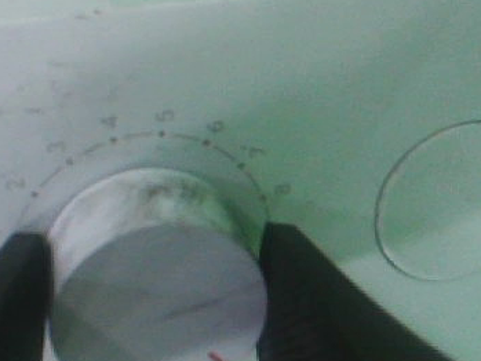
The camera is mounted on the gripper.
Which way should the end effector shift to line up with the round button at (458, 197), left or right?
To bring the tool in line with the round button at (458, 197), nudge it right.
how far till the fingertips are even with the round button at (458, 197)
Moving straight along its axis, the tool tip reaches the level of the round button at (458, 197) after 17 millimetres.
